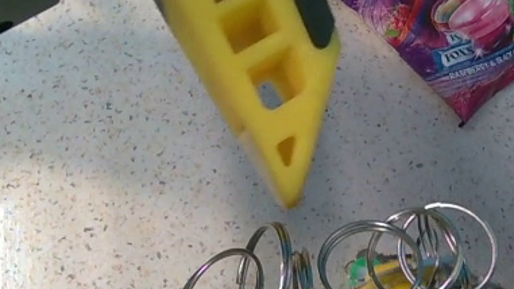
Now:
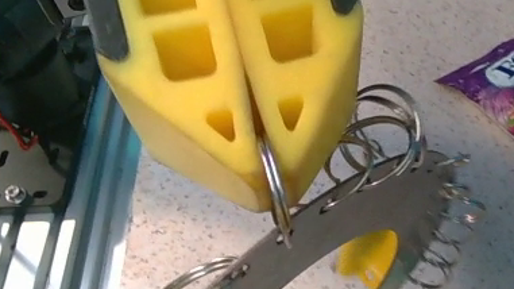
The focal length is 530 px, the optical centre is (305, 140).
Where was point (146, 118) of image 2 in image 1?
moved
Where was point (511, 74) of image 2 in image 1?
out of view
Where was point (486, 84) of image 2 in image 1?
out of view
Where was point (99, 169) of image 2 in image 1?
out of view
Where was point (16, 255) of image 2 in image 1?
out of view
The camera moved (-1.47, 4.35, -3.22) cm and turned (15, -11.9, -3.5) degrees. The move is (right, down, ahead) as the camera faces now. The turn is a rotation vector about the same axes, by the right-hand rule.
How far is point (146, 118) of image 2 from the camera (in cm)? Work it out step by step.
Same point in image 1: it moved, so can't triangulate
Depth ≈ 9.9 cm
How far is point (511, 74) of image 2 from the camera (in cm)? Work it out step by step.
Same point in image 1: out of view, so can't triangulate
Depth ≈ 43.6 cm
